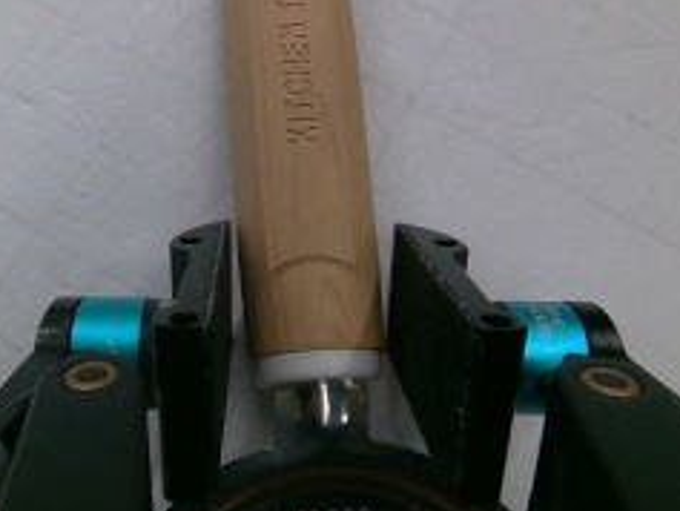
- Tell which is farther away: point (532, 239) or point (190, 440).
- Point (532, 239).
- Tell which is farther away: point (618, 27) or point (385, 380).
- Point (618, 27).
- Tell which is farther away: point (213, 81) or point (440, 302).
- Point (213, 81).
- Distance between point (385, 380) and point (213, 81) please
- Approximately 0.065 m.
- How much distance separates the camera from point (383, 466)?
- Approximately 0.081 m.
